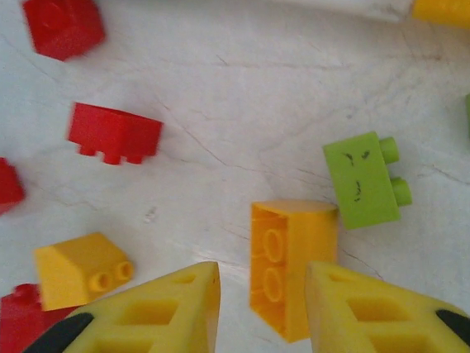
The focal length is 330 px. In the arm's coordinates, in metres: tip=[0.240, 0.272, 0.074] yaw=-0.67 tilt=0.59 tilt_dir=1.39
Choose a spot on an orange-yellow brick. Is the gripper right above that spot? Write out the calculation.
Orange-yellow brick: at (294, 232)
Going straight down, the gripper lands at: (284, 254)
Gap right in the picture ~ 0.005 m
Gap up in the picture ~ 0.009 m
Picture right, in the arm's axes = (cos(yaw), sin(yaw)) = (cos(-0.67), sin(-0.67)) = (0.784, -0.621)
Picture up, in the arm's axes = (-sin(yaw), cos(yaw)) = (0.621, 0.784)
Move = gap right * picture right + gap up * picture up = 0.005 * (0.784, -0.621) + 0.009 * (0.621, 0.784) = (0.010, 0.004) m
Target = tip + move = (0.240, 0.272) + (0.010, 0.004) = (0.250, 0.276) m
Distance to move = sqrt(0.010**2 + 0.004**2) = 0.011 m
Lined up (within 0.02 m)? 0.011 < 0.02, so yes
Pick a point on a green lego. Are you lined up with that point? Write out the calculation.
Green lego: at (369, 197)
Going straight down, the gripper lands at: (284, 254)
Gap right in the picture ~ 0.030 m
Gap up in the picture ~ 0.021 m
Picture right, in the arm's axes = (cos(yaw), sin(yaw)) = (cos(-0.67), sin(-0.67)) = (0.784, -0.621)
Picture up, in the arm's axes = (-sin(yaw), cos(yaw)) = (0.621, 0.784)
Move = gap right * picture right + gap up * picture up = 0.030 * (0.784, -0.621) + 0.021 * (0.621, 0.784) = (0.037, -0.002) m
Target = tip + move = (0.240, 0.272) + (0.037, -0.002) = (0.277, 0.270) m
Distance to move = sqrt(0.037**2 + (-0.002)**2) = 0.037 m
Lined up (within 0.02 m)? 0.037 >= 0.02, so no
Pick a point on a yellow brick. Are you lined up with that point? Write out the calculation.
Yellow brick: at (83, 268)
Going straight down, the gripper lands at: (284, 254)
Gap right in the picture ~ -0.102 m
Gap up in the picture ~ -0.015 m
Picture right, in the arm's axes = (cos(yaw), sin(yaw)) = (cos(-0.67), sin(-0.67)) = (0.784, -0.621)
Picture up, in the arm's axes = (-sin(yaw), cos(yaw)) = (0.621, 0.784)
Move = gap right * picture right + gap up * picture up = -0.102 * (0.784, -0.621) + (-0.015) * (0.621, 0.784) = (-0.089, 0.052) m
Target = tip + move = (0.240, 0.272) + (-0.089, 0.052) = (0.151, 0.324) m
Distance to move = sqrt((-0.089)**2 + 0.052**2) = 0.103 m
Lined up (within 0.02 m)? 0.103 >= 0.02, so no
